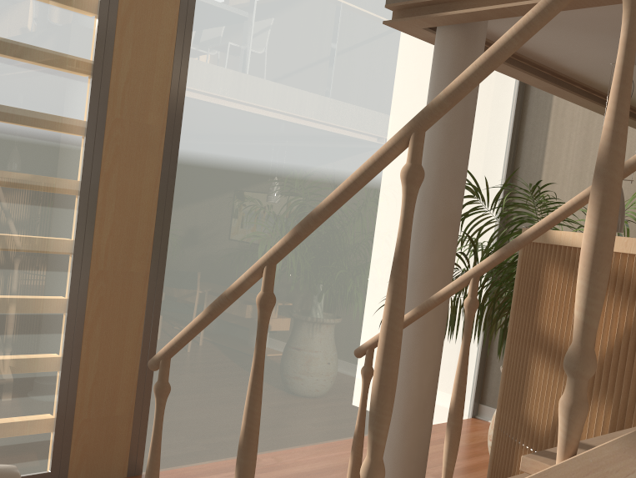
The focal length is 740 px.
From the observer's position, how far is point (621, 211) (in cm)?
315

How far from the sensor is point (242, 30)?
4362 millimetres

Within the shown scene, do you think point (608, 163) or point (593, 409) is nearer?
point (608, 163)

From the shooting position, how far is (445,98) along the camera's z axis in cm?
151

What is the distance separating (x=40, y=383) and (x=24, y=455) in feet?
1.21

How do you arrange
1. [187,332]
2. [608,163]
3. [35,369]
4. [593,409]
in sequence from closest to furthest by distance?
[608,163]
[187,332]
[593,409]
[35,369]

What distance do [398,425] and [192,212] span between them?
1862mm

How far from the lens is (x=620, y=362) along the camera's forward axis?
2.32m

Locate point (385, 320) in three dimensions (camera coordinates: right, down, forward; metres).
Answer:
(0.14, 0.17, 1.57)

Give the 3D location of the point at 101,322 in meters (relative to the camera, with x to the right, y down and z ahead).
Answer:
(-1.15, 0.44, 3.90)

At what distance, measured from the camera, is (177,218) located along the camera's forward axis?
4.18 metres

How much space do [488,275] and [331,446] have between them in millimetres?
1630

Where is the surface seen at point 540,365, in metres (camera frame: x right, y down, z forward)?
(0.79, 0.45, 2.61)

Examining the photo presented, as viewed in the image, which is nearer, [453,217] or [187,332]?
[187,332]

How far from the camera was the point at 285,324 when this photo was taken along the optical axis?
15.9 feet

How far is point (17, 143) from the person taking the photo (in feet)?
11.5

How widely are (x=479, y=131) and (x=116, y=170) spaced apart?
3.34m

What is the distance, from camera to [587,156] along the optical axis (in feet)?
19.9

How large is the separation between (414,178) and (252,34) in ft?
10.2

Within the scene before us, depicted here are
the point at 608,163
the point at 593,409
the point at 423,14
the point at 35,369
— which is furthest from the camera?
the point at 35,369

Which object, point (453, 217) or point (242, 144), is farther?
point (242, 144)

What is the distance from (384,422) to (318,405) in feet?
12.0

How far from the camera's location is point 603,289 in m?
1.26
